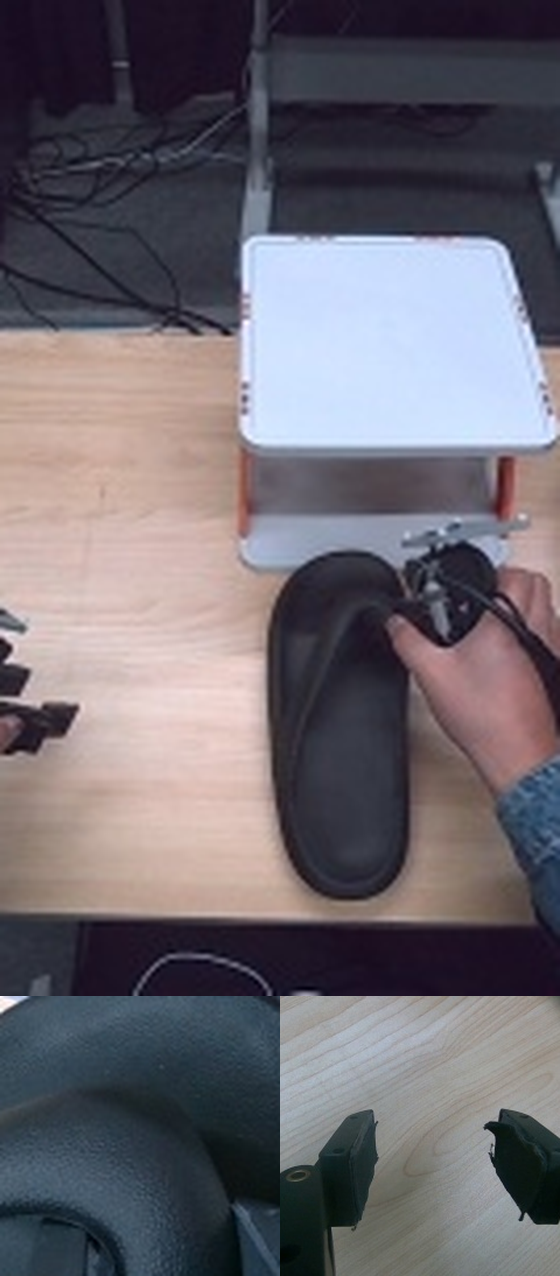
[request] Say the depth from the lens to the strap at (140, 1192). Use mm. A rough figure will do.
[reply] 78
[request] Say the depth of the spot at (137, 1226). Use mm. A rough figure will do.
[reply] 77
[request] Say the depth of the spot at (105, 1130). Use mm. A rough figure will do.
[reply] 82
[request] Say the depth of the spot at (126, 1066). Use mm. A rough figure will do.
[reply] 144
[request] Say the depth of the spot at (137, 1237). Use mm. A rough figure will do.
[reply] 76
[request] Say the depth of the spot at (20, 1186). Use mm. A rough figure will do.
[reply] 79
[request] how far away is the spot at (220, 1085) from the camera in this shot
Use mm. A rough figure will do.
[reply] 131
